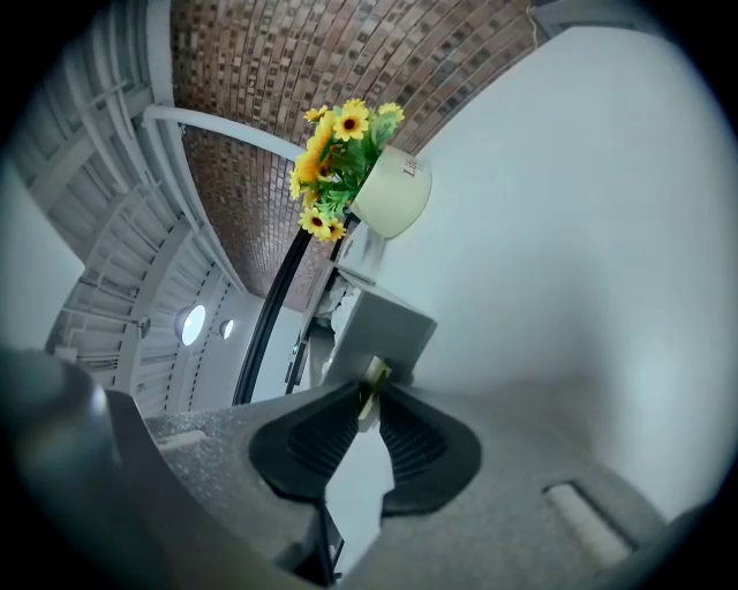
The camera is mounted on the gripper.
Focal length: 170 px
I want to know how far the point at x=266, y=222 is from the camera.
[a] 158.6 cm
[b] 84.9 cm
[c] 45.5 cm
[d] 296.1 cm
a
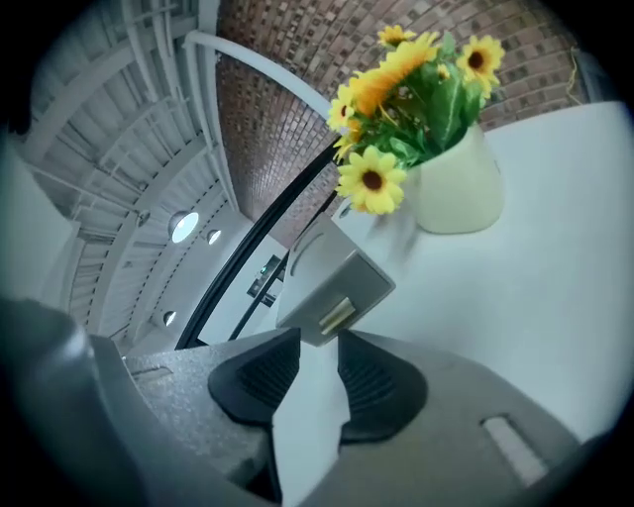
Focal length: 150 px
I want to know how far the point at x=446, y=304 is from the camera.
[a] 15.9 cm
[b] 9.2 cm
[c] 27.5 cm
b
